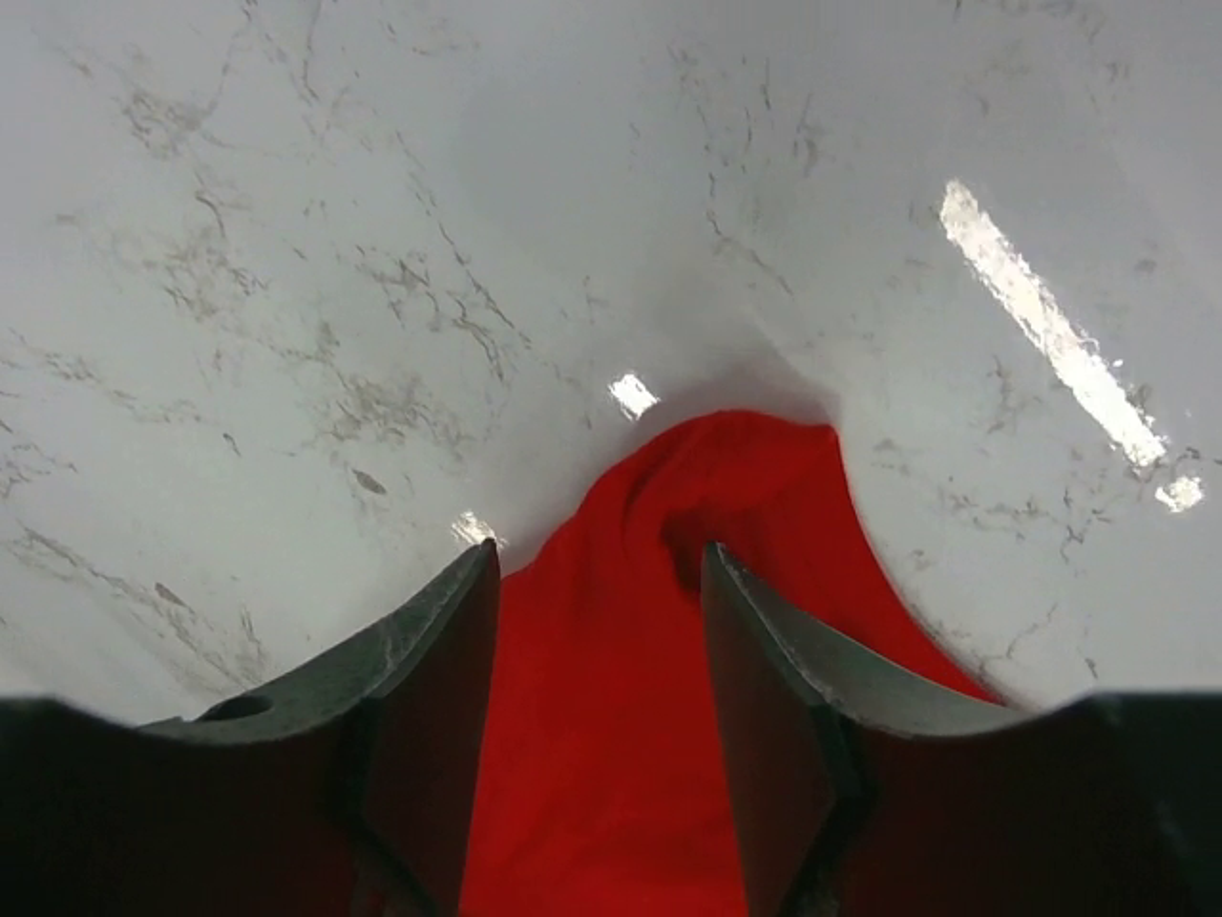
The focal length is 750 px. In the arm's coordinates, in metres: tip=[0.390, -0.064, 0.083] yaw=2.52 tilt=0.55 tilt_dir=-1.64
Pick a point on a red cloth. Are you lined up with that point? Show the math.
Red cloth: at (600, 801)
Spot straight below the gripper: (672, 448)
Gap right in the picture ≈ -0.022 m
Gap up in the picture ≈ -0.140 m
Picture right, in the arm's axes = (cos(yaw), sin(yaw)) = (cos(2.52), sin(2.52)) = (-0.813, 0.582)
Picture up, in the arm's axes = (-sin(yaw), cos(yaw)) = (-0.582, -0.813)
Move = gap right * picture right + gap up * picture up = -0.022 * (-0.813, 0.582) + (-0.140) * (-0.582, -0.813) = (0.099, 0.101) m
Target = tip + move = (0.390, -0.064) + (0.099, 0.101) = (0.489, 0.037) m
Length of the move = sqrt(0.099^2 + 0.101^2) = 0.141 m
Lined up (within 0.02 m)? 0.141 >= 0.02, so no
